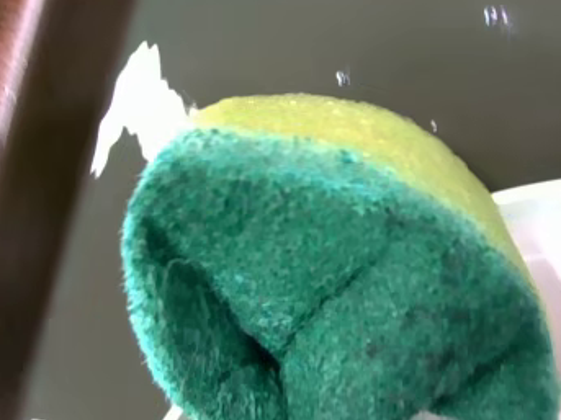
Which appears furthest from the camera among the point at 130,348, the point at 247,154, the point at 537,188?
the point at 130,348

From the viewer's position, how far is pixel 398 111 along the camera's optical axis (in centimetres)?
10.4

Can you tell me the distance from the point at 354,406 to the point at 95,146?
0.260ft

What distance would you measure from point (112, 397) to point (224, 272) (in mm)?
57

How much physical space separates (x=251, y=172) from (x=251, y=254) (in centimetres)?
1.2

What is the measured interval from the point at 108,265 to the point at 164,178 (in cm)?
5.0

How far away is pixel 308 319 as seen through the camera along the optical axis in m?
0.079

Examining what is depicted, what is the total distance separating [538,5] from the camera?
0.322ft

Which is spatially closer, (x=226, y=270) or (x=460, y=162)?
(x=226, y=270)

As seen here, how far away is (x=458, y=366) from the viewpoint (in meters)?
0.073

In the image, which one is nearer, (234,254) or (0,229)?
(234,254)

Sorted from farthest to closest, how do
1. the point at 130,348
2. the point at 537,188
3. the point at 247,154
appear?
the point at 130,348 > the point at 537,188 > the point at 247,154

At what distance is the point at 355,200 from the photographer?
2.74 inches

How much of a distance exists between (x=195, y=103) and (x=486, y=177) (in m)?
0.061

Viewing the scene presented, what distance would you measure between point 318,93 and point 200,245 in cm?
4.6

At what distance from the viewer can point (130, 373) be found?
0.116m

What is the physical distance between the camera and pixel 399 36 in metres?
0.104

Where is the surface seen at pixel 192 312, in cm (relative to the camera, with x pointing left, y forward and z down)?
(1.3, 8.0, 1.5)

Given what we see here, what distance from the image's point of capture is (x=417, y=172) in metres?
0.075

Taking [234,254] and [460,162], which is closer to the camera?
[234,254]

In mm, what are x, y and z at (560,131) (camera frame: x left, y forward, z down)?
(-53, 97, -15)

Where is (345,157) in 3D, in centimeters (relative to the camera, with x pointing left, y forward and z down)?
(-0.9, 7.0, -0.7)

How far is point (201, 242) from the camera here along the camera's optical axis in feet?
0.252
